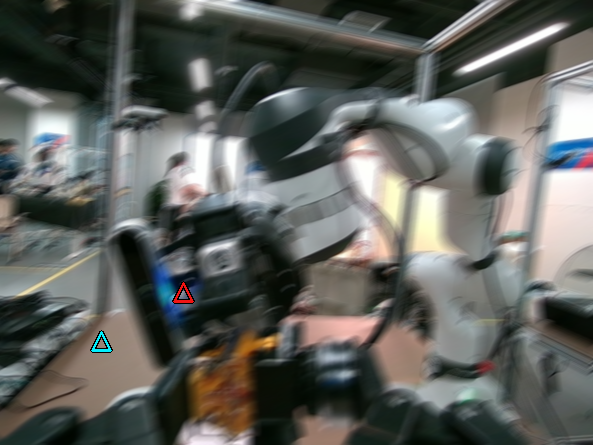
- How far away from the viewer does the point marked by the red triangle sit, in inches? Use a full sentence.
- The z-distance from the camera to the point marked by the red triangle is 10.8 inches.
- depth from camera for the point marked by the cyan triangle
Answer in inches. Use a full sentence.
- From the lens, the point marked by the cyan triangle is about 43.2 inches away.
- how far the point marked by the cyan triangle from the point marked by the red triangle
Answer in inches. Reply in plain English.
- Straight-line distance, the point marked by the cyan triangle to the point marked by the red triangle: 40.2 inches.
